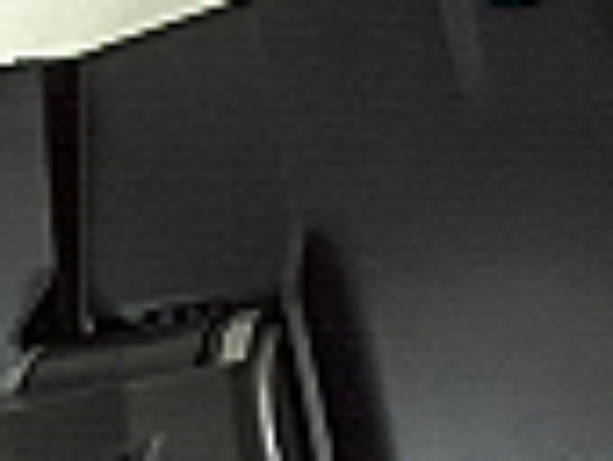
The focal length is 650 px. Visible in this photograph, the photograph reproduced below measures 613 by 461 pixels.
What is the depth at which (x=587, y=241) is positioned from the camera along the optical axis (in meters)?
0.39

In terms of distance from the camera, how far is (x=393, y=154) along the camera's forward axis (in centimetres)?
41.5

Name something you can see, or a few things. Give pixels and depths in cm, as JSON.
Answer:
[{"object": "matching dark plate", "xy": [385, 198], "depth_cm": 41.3}]

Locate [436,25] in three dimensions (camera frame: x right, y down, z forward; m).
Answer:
(0.082, -0.131, 0.414)

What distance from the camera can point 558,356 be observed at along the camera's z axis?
38.6cm

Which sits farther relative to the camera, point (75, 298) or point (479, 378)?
point (75, 298)

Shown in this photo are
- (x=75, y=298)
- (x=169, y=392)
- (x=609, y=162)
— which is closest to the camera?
(x=169, y=392)

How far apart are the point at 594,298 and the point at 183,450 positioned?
9.50 inches

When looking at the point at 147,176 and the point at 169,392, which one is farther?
the point at 147,176

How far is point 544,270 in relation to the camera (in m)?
0.39

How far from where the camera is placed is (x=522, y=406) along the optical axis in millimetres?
388

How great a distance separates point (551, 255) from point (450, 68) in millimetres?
129

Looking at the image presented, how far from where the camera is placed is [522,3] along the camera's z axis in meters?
0.40

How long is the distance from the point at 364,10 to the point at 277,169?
0.12 meters

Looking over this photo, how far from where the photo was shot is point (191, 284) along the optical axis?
1.569ft

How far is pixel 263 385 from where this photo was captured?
13.67 inches

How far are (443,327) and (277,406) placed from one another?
11.3cm

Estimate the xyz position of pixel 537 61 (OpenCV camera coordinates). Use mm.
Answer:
(139, -103, 398)
